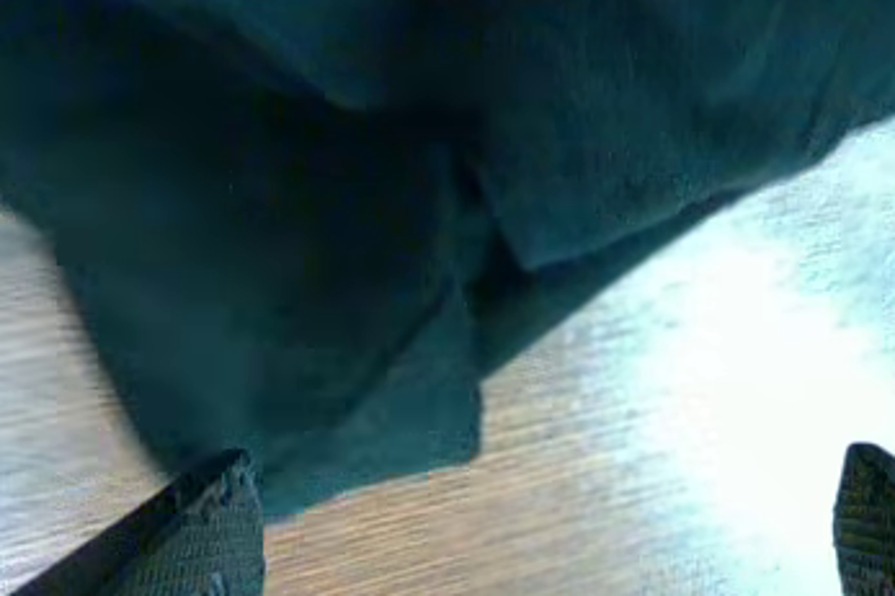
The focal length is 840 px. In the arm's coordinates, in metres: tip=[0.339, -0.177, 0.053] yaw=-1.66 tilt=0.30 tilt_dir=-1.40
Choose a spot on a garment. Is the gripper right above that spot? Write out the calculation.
Garment: at (364, 11)
Where the gripper would land: (454, 270)
Gap right in the image ≈ -0.012 m
Gap up in the image ≈ 0.044 m
Image right, in the arm's axes = (cos(yaw), sin(yaw)) = (cos(-1.66), sin(-1.66)) = (-0.089, -0.996)
Image up, in the arm's axes = (-sin(yaw), cos(yaw)) = (0.996, -0.089)
Move = gap right × image right + gap up × image up = -0.012 × (-0.089, -0.996) + 0.044 × (0.996, -0.089) = (0.045, 0.008) m
Target = tip + move = (0.339, -0.177) + (0.045, 0.008) = (0.384, -0.169) m
Distance to move = √(0.045² + 0.008²) = 0.046 m
Lined up (within 0.02 m)? 0.046 ≥ 0.02, so no
